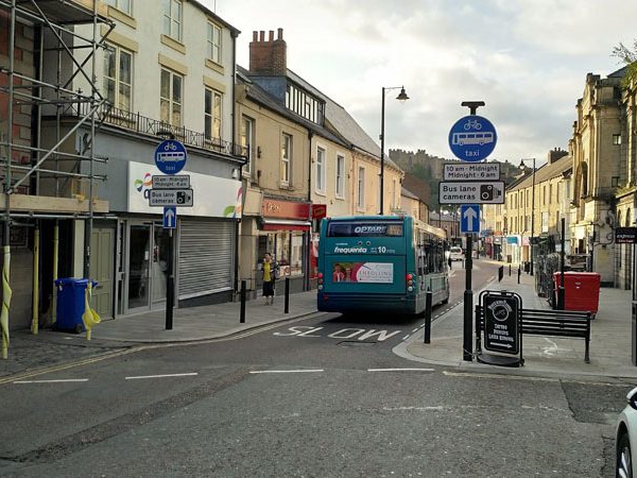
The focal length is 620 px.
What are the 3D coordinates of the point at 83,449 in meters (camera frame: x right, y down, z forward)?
(-2.13, 1.92, 5.74)

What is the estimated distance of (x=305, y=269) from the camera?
28099 millimetres

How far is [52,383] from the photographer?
847 centimetres

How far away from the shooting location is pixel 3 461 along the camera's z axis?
5.45 metres

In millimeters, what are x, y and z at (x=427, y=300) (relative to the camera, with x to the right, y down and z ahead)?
(2038, 1143, 11423)

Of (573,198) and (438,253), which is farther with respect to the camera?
(573,198)

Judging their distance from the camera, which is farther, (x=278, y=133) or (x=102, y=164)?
(x=278, y=133)

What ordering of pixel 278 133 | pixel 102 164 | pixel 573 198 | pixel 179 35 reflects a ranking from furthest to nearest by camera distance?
1. pixel 573 198
2. pixel 278 133
3. pixel 179 35
4. pixel 102 164

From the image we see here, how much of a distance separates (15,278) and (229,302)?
889 cm

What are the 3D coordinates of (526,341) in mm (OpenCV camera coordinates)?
(4200, 2074, 12235)

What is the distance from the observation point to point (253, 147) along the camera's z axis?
22632 mm

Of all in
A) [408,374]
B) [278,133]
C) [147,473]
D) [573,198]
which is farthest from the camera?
[573,198]

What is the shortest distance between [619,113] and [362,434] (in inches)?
1423

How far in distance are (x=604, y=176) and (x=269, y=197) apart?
23.4 m

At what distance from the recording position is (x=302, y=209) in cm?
2684

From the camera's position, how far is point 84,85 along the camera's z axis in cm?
1414

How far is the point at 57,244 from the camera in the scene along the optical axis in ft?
42.8

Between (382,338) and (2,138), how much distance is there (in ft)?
27.9

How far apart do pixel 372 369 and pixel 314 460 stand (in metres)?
4.14

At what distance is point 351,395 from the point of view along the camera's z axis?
7653 millimetres

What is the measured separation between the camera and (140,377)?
8.83 metres

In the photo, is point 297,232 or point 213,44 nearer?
point 213,44

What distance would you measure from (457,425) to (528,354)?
16.0ft
